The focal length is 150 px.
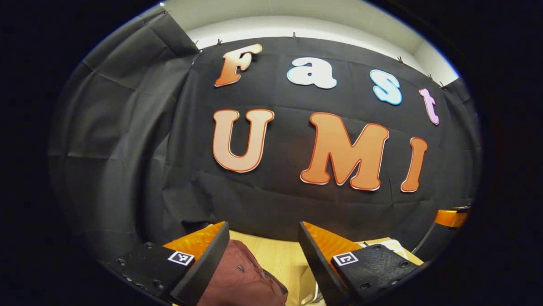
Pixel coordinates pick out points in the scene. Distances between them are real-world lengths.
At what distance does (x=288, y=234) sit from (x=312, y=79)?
2.785ft

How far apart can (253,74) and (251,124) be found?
0.314 metres

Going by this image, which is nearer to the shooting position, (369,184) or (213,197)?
(369,184)

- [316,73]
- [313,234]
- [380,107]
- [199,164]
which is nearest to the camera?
[313,234]

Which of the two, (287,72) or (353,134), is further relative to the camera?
(287,72)

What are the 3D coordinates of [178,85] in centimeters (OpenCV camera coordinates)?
(-58.7, -50.1, 70.5)

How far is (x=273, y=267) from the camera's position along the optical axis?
405mm

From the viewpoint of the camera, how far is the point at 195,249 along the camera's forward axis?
0.239 ft

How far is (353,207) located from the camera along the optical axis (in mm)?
520

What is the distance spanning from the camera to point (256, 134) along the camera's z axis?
0.596m

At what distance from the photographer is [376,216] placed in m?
0.496

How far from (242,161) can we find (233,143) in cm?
9.7

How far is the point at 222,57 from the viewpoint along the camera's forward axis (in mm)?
713

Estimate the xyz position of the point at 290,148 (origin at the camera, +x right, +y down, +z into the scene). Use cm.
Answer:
(7.5, -1.9, 56.9)

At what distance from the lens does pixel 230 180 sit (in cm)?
61.9

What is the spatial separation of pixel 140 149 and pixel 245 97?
59.3cm

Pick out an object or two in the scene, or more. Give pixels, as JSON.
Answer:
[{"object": "maroon schoolbag", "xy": [241, 288]}]

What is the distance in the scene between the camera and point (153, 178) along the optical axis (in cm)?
53.5
